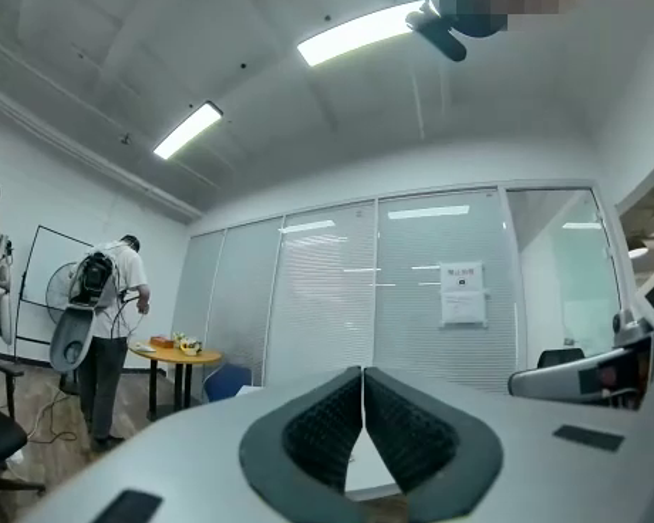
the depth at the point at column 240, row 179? 3.48 meters
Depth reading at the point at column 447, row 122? 1.92 meters
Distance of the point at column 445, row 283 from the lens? 1.53 meters
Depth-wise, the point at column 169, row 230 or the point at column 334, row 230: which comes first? the point at column 334, row 230
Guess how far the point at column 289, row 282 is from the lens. 2.31 meters
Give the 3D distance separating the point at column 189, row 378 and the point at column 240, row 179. 3.06 meters
